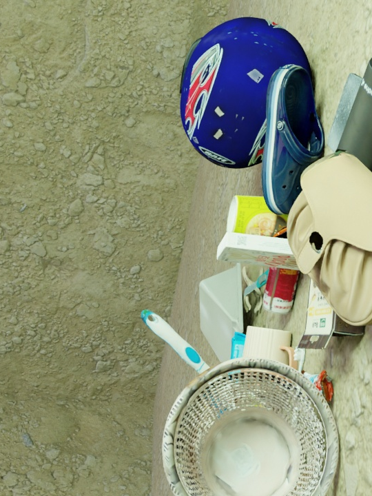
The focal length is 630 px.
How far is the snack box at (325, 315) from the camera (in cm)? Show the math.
Opposite edges: (304, 328), (365, 328)
True size ≈ 8.1 cm
Size in the image = 365 − 304 = 61 px
Distance = focal length × true size ÷ size in the image = 630 × 8.1 ÷ 61 = 83.7 cm
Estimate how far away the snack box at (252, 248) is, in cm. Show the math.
Opposite edges: (216, 250), (294, 258)
True size ≈ 12.6 cm
Size in the image = √((294 − 216)² + (258 − 250)²) = 78 px
Distance = focal length × true size ÷ size in the image = 630 × 12.6 ÷ 78 = 101.8 cm
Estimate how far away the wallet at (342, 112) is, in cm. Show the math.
Opposite edges: (356, 74), (329, 149)
True size ≈ 11.7 cm
Size in the image = √((356 − 329)² + (149 − 74)²) = 80 px
Distance = focal length × true size ÷ size in the image = 630 × 11.7 ÷ 80 = 92.1 cm
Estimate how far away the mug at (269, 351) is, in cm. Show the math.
Opposite edges: (242, 356), (296, 365)
True size ≈ 9.5 cm
Size in the image = √((296 − 242)² + (365 − 356)²) = 55 px
Distance = focal length × true size ÷ size in the image = 630 × 9.5 ÷ 55 = 108.8 cm
